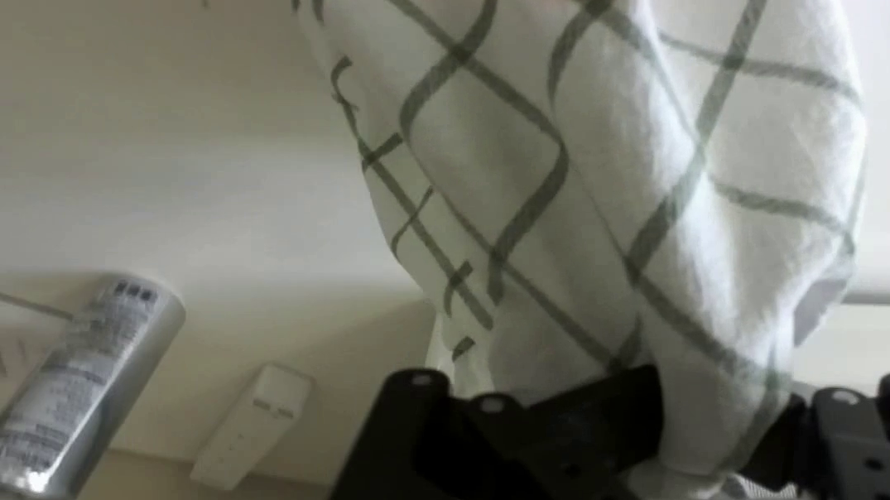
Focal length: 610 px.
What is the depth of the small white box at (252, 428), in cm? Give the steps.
Real span ≈ 4.9 cm
Opposite edges: (228, 411), (276, 446)
Apparent span = √((276 - 228)² + (446 - 411)²) = 59 px
Depth = focal length × real span / apparent span = 610 × 4.9 / 59 = 50.7 cm
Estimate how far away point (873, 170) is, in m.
0.317
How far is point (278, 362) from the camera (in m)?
0.483
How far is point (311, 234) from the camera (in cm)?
37.8
